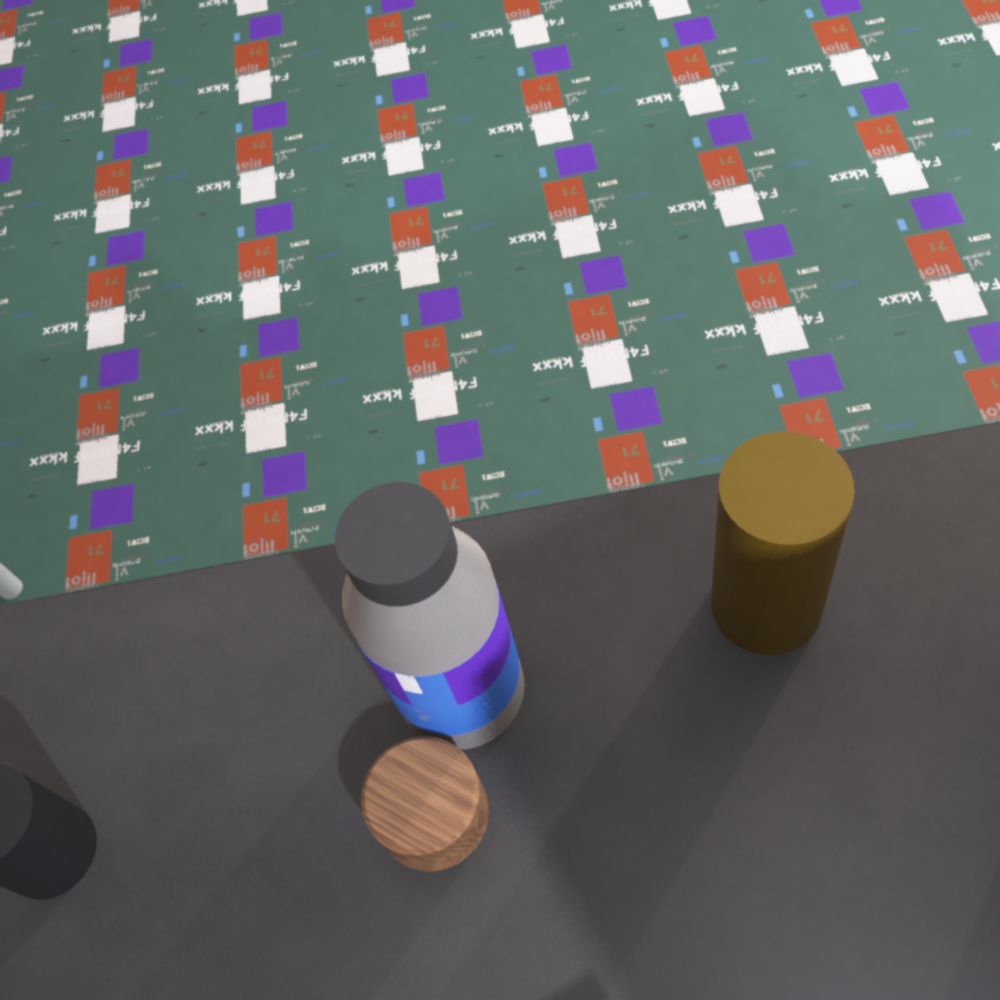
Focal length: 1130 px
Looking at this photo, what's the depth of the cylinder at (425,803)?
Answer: Looks like 34.2 cm.
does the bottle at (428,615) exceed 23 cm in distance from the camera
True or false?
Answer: True
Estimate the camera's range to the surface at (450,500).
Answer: It's roughly 137.2 cm from the lens.
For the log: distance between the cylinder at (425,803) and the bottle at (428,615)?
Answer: Roughly 7.4 cm in a straight line.
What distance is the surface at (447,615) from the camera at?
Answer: That's 30.2 cm.
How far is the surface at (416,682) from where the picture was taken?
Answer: I'd estimate 32.2 cm.
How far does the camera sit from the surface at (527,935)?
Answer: It's roughly 34.2 cm from the lens.
